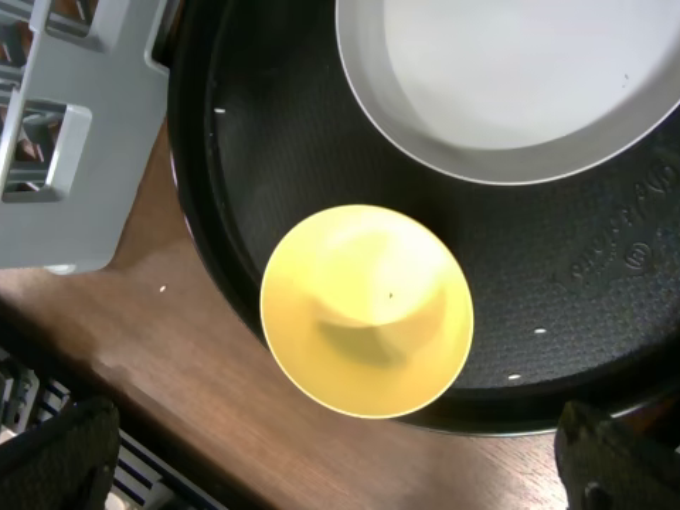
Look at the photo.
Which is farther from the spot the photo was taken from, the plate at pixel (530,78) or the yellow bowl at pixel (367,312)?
The yellow bowl
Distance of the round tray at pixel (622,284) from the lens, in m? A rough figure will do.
0.25 m
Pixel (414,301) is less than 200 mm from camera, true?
No
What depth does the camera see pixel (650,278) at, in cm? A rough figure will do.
25 cm
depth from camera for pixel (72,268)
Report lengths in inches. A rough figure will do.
13 in
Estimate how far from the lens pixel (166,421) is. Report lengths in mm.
368 mm
